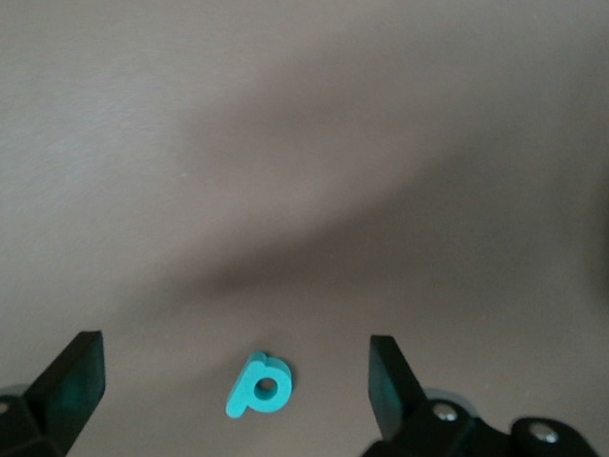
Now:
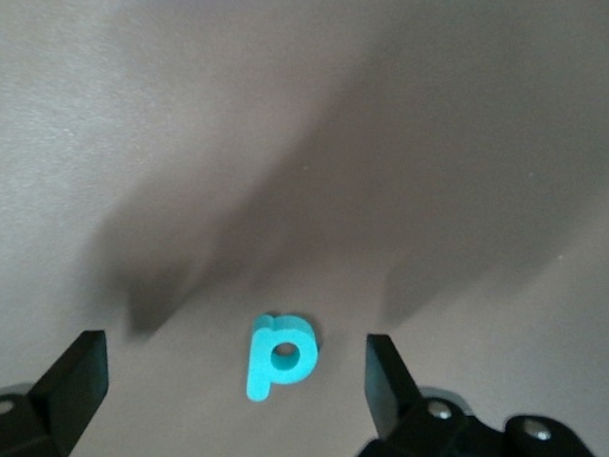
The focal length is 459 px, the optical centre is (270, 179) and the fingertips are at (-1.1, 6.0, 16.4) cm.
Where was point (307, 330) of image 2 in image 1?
[288, 373]
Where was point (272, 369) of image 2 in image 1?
[252, 395]
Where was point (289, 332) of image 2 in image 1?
[275, 371]
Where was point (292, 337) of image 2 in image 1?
[275, 375]
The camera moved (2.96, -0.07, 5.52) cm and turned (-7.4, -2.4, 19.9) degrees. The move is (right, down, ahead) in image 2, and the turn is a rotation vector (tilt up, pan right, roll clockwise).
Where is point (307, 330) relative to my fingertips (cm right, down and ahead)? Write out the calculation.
Same point in image 1: (288, 373)
Lens distortion: small
Corrected for the turn = (288, 373) rotated by (7.4, 2.4, -19.9) degrees = (358, 288)
Disparity in x = 358 - 307 = 51 px
Pixels from centre = 358 - 270 = 88 px
Depth = (focal length · move right - pixels from centre · move ahead) / disparity = (459 · 2.96 - 88 · 5.52) / 51 = (1358.64 - 485.76) / 51 = 872.88 / 51 = 17.1 cm
Right of the camera = (x - centre x) · depth / focal length = (307 - 270) · 17.1 / 459 = 1.4 cm
Down from the camera = (y - centre y) · depth / focal length = (330 - 179) · 17.1 / 459 = 5.6 cm
Offset = (right, down, depth) - fingertips = (1.4, 5.6, 17.1) - (-1.1, 6.0, 16.4) = (2.5, -0.4, 0.7) cm
Between the fingers? maybe
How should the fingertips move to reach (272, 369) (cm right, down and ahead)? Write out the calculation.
Same point in image 1: (252, 395)
Lens distortion: small
Corrected for the turn = (252, 395) rotated by (7.4, 2.4, -19.9) degrees = (332, 318)
Disparity in x = 332 - 272 = 60 px
Pixels from centre = 332 - 270 = 62 px
Depth = (focal length · move right - pixels from centre · move ahead) / disparity = (459 · 2.96 - 62 · 5.52) / 60 = (1358.64 - 342.24) / 60 = 1016.4 / 60 = 16.9 cm
Right of the camera = (x - centre x) · depth / focal length = (272 - 270) · 16.9 / 459 = 0.1 cm
Down from the camera = (y - centre y) · depth / focal length = (369 - 179) · 16.9 / 459 = 7.0 cm
Offset = (right, down, depth) - fingertips = (0.1, 7.0, 16.9) - (-1.1, 6.0, 16.4) = (1.2, 1.0, 0.5) cm
Between the fingers? maybe
